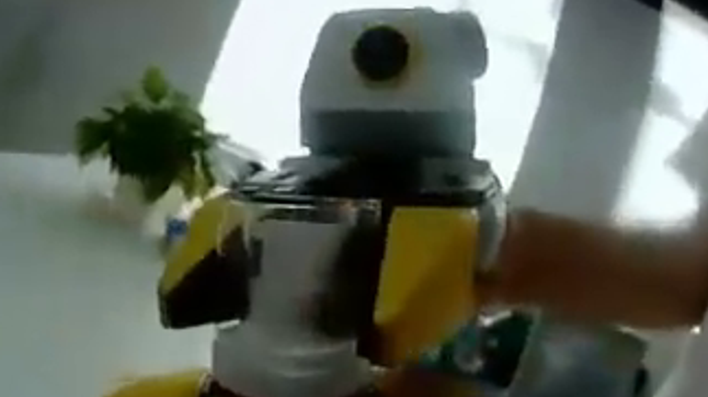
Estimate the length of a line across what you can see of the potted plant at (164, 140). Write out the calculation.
Physical span: about 25.4 cm
Edges: (116, 177), (198, 114)
Apparent span = sqrt((198 - 116)^2 + (177 - 114)^2) = 103 px
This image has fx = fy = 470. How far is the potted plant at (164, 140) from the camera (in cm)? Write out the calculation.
Depth = focal length * physical span / apparent span = 470 * 25.4 / 103 = 115.9 cm
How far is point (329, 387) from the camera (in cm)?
8.2
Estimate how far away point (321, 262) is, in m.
0.085
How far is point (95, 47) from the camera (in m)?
2.649
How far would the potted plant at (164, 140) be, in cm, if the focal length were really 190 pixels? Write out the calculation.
Depth = focal length * physical span / apparent span = 190 * 25.4 / 103 = 46.9 cm
